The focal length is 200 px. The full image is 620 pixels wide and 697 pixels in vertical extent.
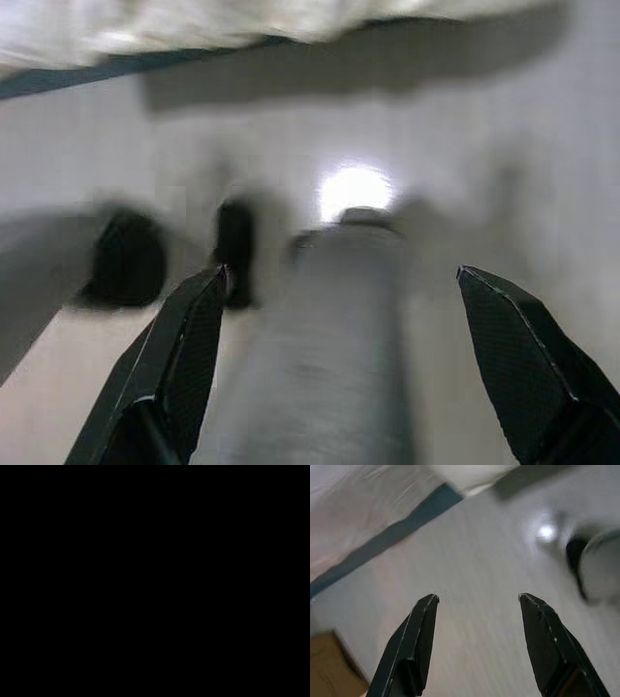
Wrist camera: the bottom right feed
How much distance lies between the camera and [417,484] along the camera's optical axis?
1.380 ft

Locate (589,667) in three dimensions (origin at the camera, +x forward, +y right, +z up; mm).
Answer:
(64, 40, -28)

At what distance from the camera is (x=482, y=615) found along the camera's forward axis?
0.81m

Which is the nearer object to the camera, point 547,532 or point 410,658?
point 410,658

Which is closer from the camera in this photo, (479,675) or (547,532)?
(547,532)

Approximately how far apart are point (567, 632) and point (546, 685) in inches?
0.87

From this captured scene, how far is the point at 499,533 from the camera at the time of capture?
0.73m

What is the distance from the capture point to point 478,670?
2.822ft

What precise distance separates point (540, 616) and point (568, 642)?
1.5 cm

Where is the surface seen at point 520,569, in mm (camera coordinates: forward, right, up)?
(714, 192, 40)

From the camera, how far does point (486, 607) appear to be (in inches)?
31.46

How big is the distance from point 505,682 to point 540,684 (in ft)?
2.71

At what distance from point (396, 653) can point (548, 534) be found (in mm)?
680

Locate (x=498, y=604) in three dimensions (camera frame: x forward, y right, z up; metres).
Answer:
(0.771, 0.120, -0.091)

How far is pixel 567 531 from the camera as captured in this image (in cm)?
62.4

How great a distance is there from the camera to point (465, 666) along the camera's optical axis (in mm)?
886

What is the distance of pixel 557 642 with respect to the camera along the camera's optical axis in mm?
70

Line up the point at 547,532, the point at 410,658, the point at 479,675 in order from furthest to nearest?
the point at 479,675 > the point at 547,532 > the point at 410,658

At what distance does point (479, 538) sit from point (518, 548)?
156mm

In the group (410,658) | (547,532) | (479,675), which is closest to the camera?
(410,658)

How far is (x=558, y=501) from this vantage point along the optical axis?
2.055ft

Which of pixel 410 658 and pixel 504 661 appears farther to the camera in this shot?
pixel 504 661

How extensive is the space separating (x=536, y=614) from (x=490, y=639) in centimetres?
75.9
